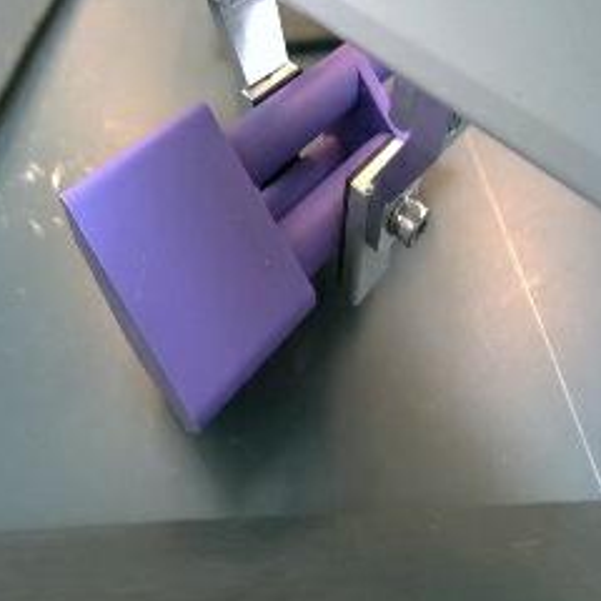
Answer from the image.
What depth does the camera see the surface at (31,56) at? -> 24.8 cm
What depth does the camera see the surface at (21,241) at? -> 17.6 cm
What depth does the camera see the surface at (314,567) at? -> 9.1 cm
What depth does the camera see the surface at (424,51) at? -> 6.8 cm
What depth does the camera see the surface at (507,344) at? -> 14.1 cm
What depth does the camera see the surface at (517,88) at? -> 6.1 cm
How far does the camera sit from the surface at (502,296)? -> 15.1 cm
